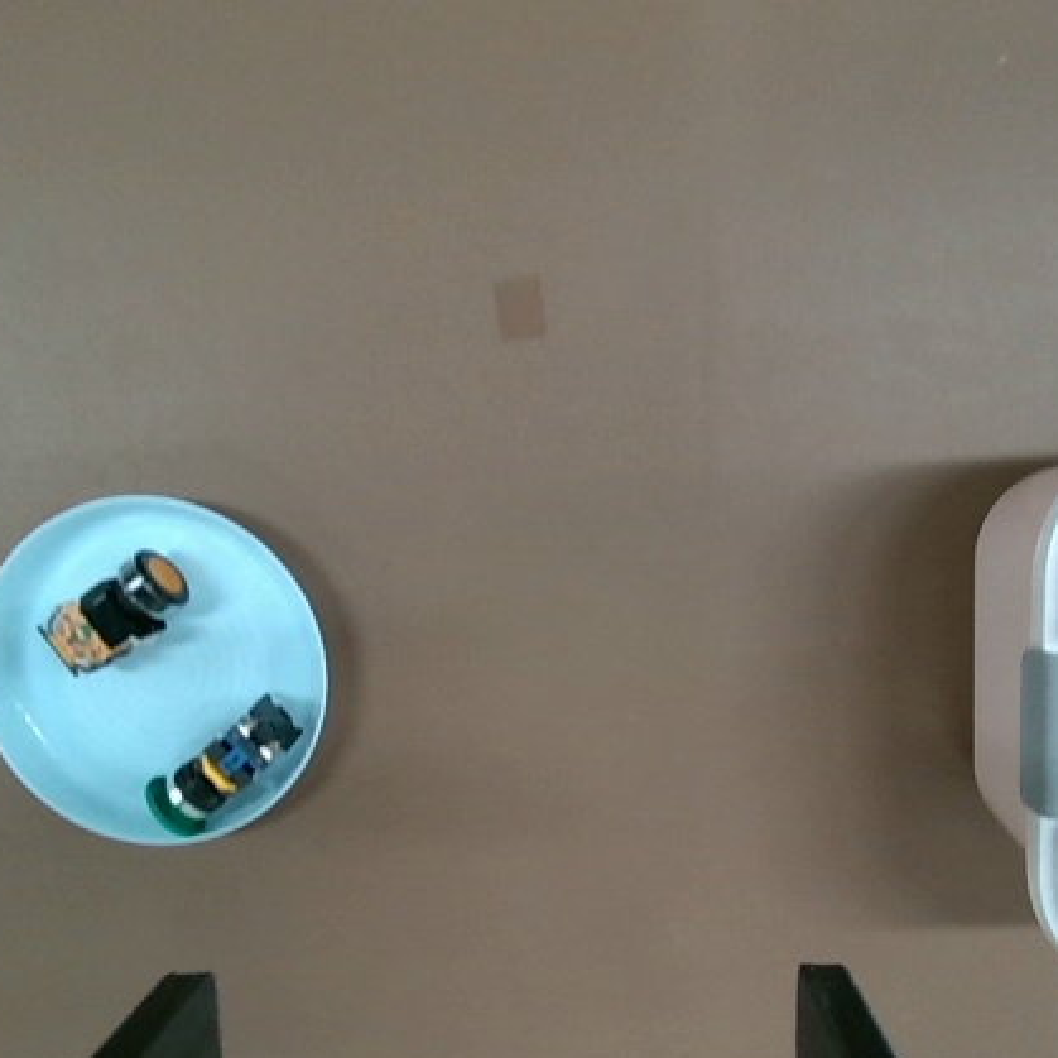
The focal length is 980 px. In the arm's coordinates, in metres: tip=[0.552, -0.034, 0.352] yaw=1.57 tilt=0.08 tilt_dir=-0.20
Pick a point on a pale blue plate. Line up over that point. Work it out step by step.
Pale blue plate: pixel (82, 738)
Going straight down, the gripper lands at: (567, 624)
Gap right in the image: about -0.264 m
Gap up in the image: about -0.056 m
Image right, in the arm's axes = (cos(yaw), sin(yaw)) = (cos(1.57), sin(1.57)) = (0.001, 1.000)
Image up, in the arm's axes = (-sin(yaw), cos(yaw)) = (-1.000, 0.001)
Move = gap right * image right + gap up * image up = -0.264 * (0.001, 1.000) + (-0.056) * (-1.000, 0.001) = (0.056, -0.264) m
Goal = tip + move = (0.552, -0.034) + (0.056, -0.264) = (0.608, -0.298) m
Length of the move = sqrt(0.056^2 + (-0.264)^2) = 0.270 m
Lined up to begin with (within 0.02 m)? 0.270 >= 0.02, so no
